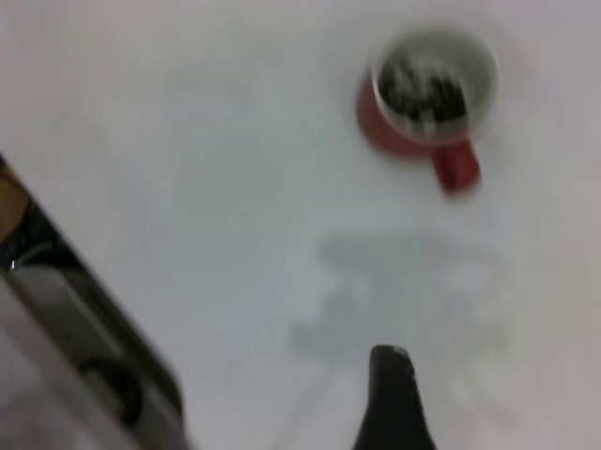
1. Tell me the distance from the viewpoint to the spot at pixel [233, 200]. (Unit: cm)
It's about 44.9cm away.
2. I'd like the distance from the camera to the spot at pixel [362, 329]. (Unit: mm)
Somewhere near 441mm.
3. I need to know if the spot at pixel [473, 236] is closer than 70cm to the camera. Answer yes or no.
yes
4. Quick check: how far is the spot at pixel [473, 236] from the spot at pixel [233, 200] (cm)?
Roughly 18.7cm in a straight line.
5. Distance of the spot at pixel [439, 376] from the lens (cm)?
That's 43.8cm.
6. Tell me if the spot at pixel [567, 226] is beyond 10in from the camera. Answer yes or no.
yes
